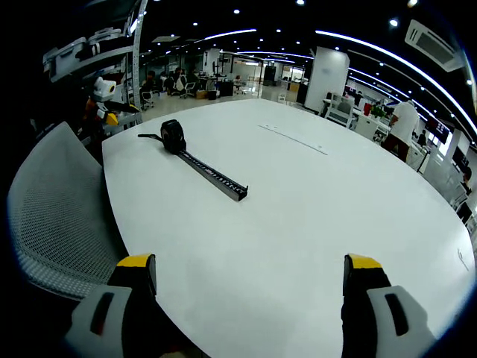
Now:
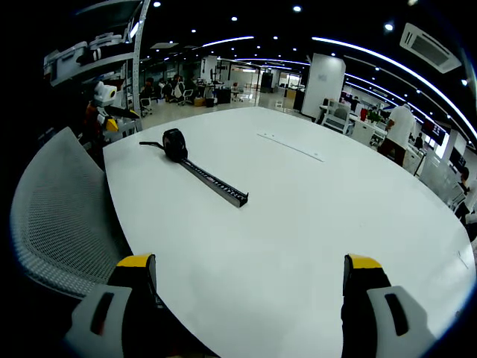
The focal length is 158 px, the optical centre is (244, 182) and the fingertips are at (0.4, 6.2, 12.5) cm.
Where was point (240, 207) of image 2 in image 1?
[239, 201]
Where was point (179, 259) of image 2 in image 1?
[177, 257]
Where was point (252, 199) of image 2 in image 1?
[252, 192]
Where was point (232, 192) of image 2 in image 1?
[230, 185]
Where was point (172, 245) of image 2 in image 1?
[169, 241]
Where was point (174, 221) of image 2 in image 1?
[171, 217]
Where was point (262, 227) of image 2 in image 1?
[262, 222]
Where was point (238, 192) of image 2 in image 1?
[237, 185]
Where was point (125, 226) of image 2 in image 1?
[121, 224]
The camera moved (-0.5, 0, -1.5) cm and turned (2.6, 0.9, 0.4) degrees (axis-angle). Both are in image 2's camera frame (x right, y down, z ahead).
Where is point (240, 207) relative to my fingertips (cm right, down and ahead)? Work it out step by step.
In image 1: (239, 201)
Lens distortion: small
Corrected for the turn = (239, 201) rotated by (-2.6, -0.9, -0.4) degrees = (237, 208)
Parallax in x = 237 − 240 = -3 px, too small to triangulate
Depth by eye ≈ 31.4 cm
Right of the camera = (x − centre x) × depth / focal length = (240 − 244) × 31.4 / 158 = -0.8 cm
Down from the camera = (y − centre y) × depth / focal length = (207 − 182) × 31.4 / 158 = 5.0 cm
From the fingertips = (right, down, depth) − fingertips = (-0.8, 5.0, 31.4) − (0.4, 6.2, 12.5) = (-1.2, -1.2, 18.9) cm
Between the fingers? no
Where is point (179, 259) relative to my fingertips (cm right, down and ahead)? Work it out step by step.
In image 1: (177, 257)
Lens distortion: too large to triangulate
Depth by eye ≈ 20.9 cm
Right of the camera ≈ -10.0 cm
Down from the camera ≈ 11.9 cm
From the fingertips = (right, down, depth) − fingertips = (-10.0, 11.9, 20.9) − (0.4, 6.2, 12.5) = (-10.4, 5.7, 8.4) cm
Between the fingers? no
